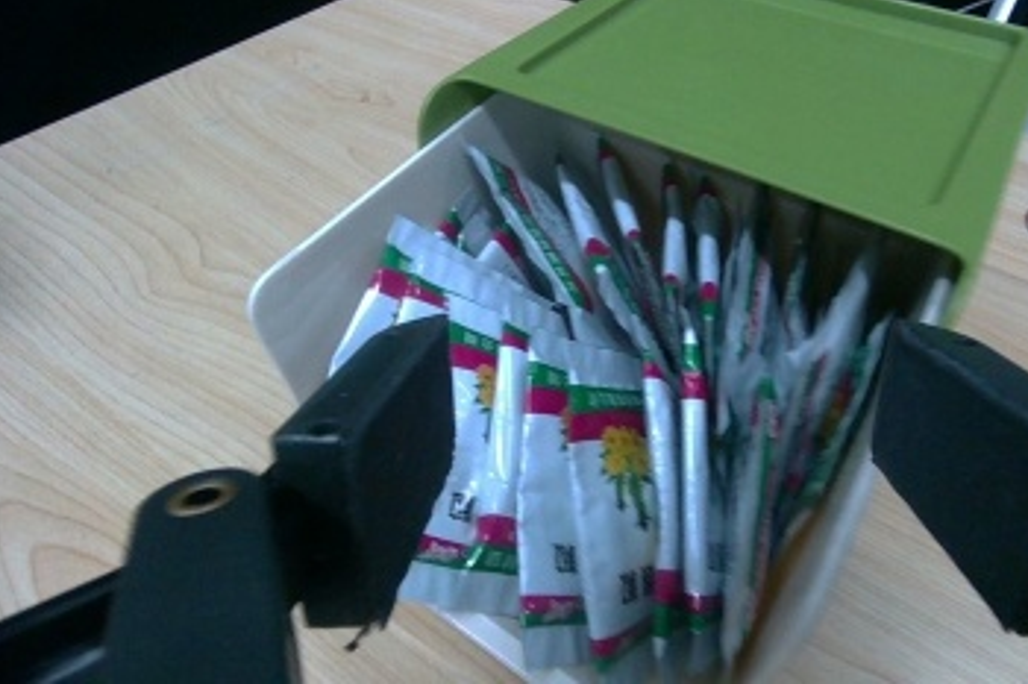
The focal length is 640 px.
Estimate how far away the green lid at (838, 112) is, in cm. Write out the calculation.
Actual size ≈ 13.8 cm
Edge pixels: (527, 35), (1012, 156)
Size in pixels = √((1012 − 527)² + (156 − 35)²) = 500 px
Depth = focal length × actual size / size in pixels = 640 × 13.8 / 500 = 17.7 cm
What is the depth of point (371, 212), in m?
0.167
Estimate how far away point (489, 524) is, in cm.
15.5
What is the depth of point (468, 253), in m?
0.194
